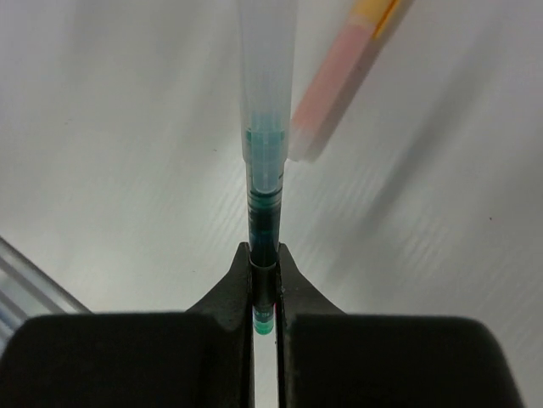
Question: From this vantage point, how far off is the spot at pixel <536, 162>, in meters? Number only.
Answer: 0.156

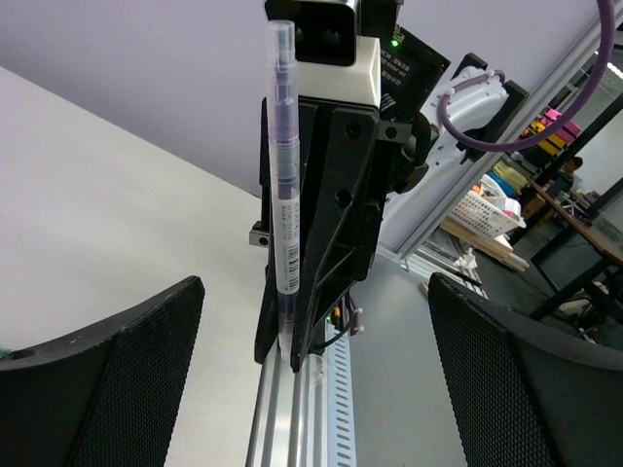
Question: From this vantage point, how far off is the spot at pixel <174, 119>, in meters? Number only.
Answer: 0.757

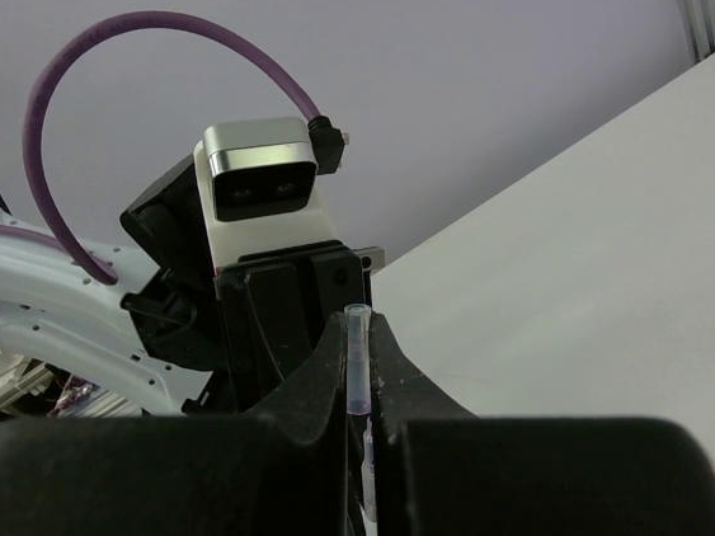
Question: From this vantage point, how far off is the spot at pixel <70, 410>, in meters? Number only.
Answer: 0.974

